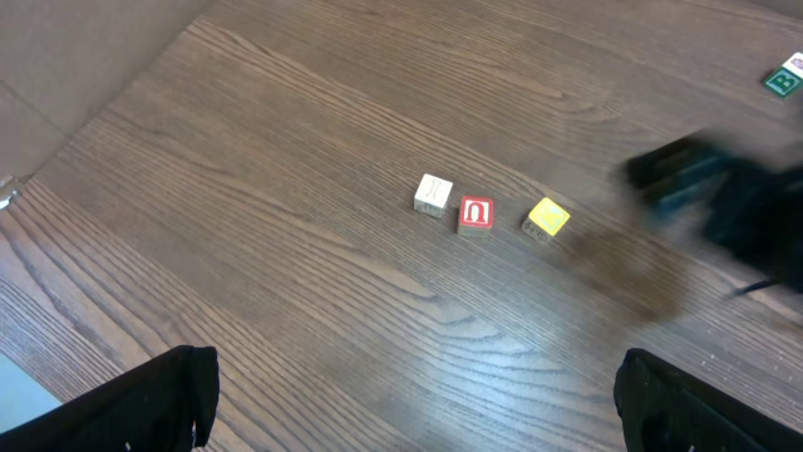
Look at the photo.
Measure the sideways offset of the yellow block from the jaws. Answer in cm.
13.7 cm to the right

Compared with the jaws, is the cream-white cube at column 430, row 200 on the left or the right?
right

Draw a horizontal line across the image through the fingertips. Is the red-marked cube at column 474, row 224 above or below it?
above

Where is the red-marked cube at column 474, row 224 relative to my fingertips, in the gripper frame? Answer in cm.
6.8 cm to the right; 9.6 cm down; 27.7 cm forward

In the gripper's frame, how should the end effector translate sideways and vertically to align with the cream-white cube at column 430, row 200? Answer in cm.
2.7 cm to the right; 7.9 cm down

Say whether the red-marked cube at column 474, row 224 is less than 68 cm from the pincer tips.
yes

